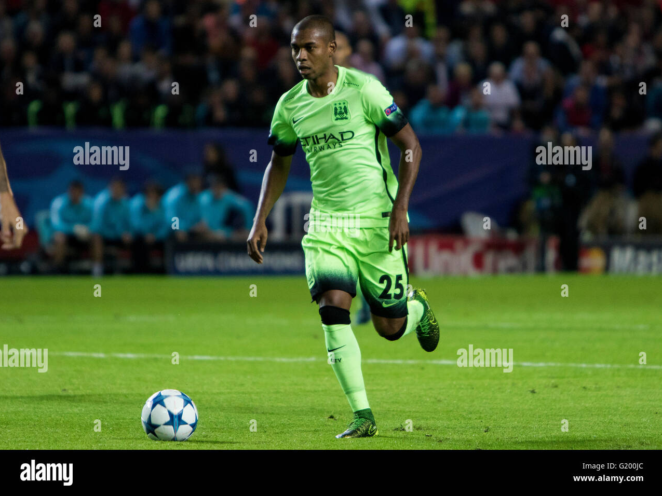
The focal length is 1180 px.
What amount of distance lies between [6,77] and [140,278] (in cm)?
401

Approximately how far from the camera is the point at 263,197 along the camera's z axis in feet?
23.6

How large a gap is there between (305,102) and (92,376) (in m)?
3.06

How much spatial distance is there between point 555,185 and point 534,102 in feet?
7.54

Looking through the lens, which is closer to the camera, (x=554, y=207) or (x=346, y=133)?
(x=346, y=133)

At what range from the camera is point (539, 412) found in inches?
282

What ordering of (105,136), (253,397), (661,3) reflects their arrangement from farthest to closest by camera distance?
1. (661,3)
2. (105,136)
3. (253,397)

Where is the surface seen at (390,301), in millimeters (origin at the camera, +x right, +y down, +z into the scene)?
(352, 317, 6961)

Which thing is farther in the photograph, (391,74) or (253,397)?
(391,74)

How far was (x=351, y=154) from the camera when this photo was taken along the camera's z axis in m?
6.89

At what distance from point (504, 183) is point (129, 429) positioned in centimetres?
1421

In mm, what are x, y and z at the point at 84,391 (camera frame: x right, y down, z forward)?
(-1692, 985, 8095)

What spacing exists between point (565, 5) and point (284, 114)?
61.6ft

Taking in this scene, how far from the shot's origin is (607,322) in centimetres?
1270

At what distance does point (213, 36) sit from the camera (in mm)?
21533

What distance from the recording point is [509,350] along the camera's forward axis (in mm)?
10304

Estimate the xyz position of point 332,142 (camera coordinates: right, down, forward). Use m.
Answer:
(0.01, -0.62, 6.88)

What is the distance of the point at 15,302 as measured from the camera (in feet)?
49.1

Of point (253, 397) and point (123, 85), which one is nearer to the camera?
point (253, 397)

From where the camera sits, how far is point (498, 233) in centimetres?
1972

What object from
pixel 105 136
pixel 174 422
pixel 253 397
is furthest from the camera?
pixel 105 136

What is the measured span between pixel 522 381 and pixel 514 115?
12737 mm

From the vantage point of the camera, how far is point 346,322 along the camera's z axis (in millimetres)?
6570
